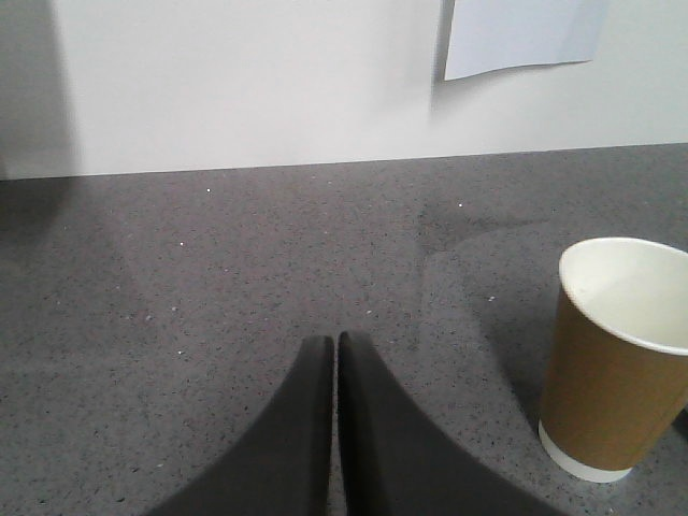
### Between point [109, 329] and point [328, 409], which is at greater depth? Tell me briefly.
Farther: point [109, 329]

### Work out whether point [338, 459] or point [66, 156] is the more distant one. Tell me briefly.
Looks like point [66, 156].

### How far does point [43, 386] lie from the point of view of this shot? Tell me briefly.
Depth: 38.7 cm.

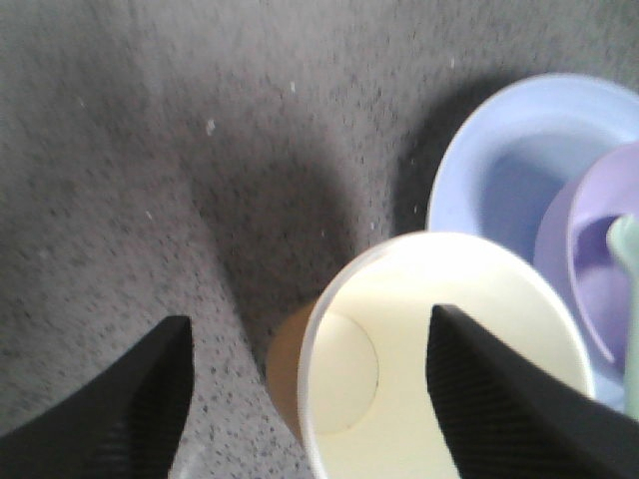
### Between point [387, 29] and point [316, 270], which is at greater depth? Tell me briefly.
Farther: point [387, 29]

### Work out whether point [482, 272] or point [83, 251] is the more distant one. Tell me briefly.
Looks like point [83, 251].

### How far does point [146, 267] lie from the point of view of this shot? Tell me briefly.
Depth: 24.1 cm.

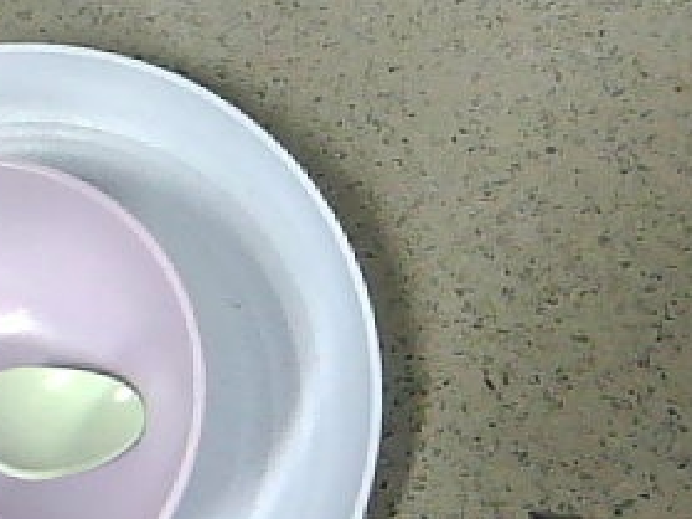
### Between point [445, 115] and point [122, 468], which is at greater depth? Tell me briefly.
Farther: point [445, 115]

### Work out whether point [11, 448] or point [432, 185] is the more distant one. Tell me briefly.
Looks like point [432, 185].

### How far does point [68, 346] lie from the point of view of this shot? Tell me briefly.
Depth: 34.5 cm.

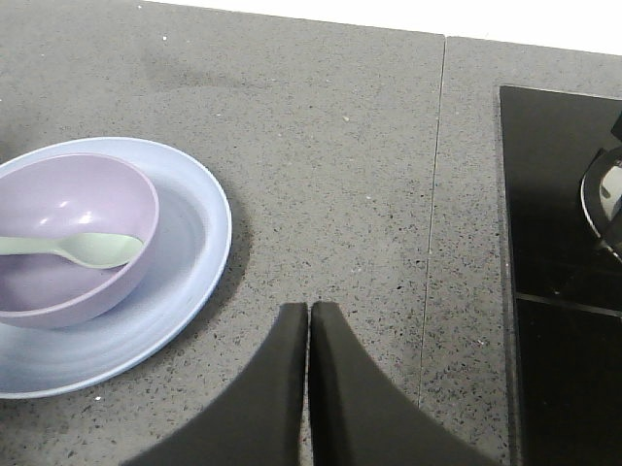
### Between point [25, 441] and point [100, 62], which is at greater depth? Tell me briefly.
Farther: point [100, 62]

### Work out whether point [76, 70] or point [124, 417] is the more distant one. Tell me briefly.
Looks like point [76, 70].

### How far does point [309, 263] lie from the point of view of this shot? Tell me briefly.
Depth: 35.3 cm.

